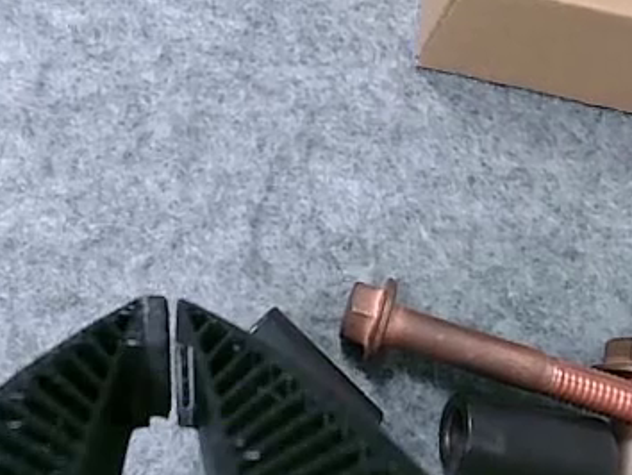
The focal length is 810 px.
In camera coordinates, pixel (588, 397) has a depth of 185 millimeters.
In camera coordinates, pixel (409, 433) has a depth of 194 millimeters.
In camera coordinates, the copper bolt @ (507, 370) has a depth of 186 millimeters.
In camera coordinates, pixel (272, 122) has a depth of 217 millimeters.
